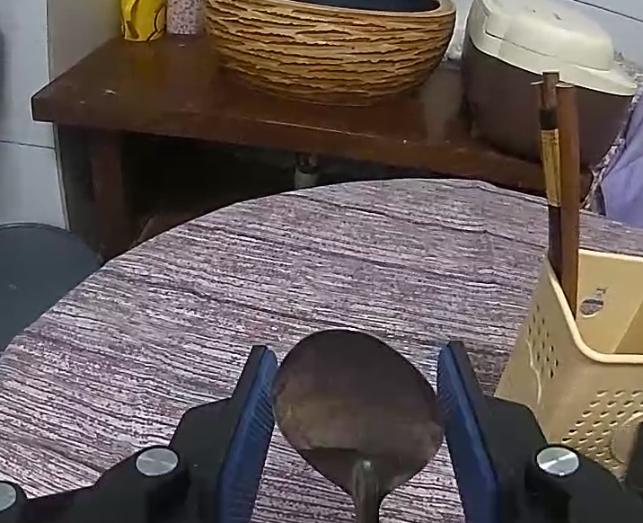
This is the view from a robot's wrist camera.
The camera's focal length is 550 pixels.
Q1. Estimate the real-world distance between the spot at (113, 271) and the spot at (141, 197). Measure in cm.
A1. Approximately 49.0 cm.

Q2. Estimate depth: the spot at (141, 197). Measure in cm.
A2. Approximately 87.4 cm.

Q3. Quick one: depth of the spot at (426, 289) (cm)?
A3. Approximately 44.6 cm.

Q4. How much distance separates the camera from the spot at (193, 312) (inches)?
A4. Approximately 15.6 in.

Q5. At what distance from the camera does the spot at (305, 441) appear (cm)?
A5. Approximately 12.2 cm.

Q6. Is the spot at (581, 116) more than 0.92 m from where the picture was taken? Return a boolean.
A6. False

